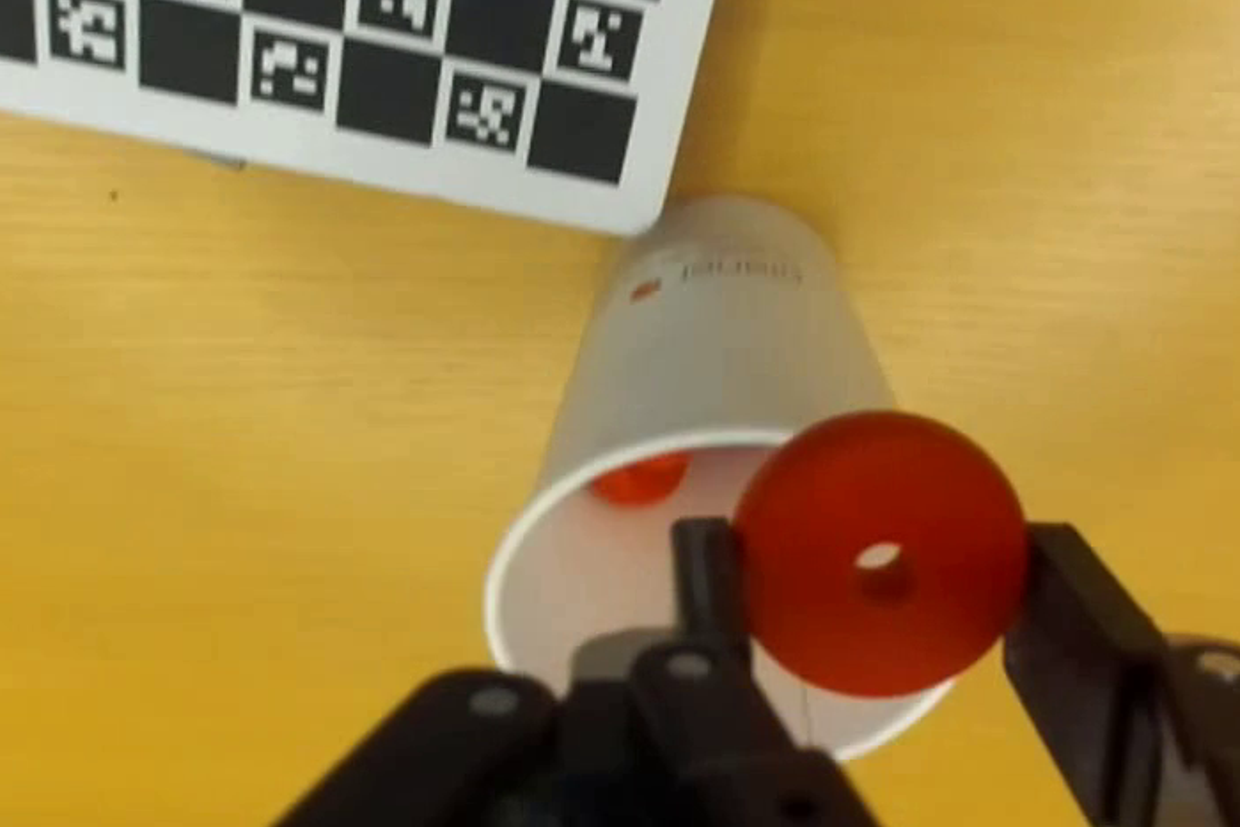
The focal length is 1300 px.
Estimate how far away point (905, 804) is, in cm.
44.6
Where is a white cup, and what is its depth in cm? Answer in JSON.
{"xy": [728, 354], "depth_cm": 23.0}
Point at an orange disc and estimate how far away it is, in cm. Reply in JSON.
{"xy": [877, 519], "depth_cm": 16.0}
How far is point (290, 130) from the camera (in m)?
0.27
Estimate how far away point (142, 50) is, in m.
0.26
